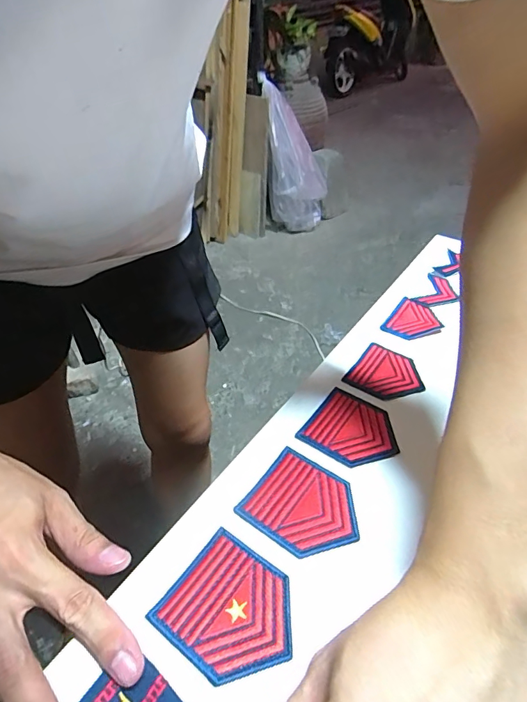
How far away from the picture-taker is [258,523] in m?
0.281

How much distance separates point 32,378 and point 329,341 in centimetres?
114.0

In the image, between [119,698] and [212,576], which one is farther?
[212,576]

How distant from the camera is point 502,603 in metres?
0.179

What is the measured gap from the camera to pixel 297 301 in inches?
67.00

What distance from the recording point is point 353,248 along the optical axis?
1.994m

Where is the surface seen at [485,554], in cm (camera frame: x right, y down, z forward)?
(9.3, 8.6, 18.6)

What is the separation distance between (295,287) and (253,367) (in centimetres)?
50.6

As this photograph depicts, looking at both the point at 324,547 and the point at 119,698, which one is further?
the point at 324,547

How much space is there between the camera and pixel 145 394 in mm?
602

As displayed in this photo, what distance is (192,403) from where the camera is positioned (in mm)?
609

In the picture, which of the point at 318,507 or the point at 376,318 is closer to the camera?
the point at 318,507

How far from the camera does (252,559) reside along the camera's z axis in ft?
0.867

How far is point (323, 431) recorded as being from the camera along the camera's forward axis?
0.338 m

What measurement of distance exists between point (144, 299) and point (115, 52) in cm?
33.1

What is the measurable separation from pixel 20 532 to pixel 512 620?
23.6cm

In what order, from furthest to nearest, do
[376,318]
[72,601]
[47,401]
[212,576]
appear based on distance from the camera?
[47,401] → [376,318] → [212,576] → [72,601]

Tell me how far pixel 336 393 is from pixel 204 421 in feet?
1.015

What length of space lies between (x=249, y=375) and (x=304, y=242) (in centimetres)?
97.3

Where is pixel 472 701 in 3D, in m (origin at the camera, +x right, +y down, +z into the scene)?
(0.078, 0.130, 0.165)

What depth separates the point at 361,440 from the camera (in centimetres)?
33.2

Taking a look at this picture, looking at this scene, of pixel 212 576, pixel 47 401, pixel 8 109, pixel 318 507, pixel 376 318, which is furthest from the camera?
pixel 47 401

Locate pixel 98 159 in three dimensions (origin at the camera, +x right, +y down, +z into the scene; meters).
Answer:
(-0.087, -0.101, 0.227)
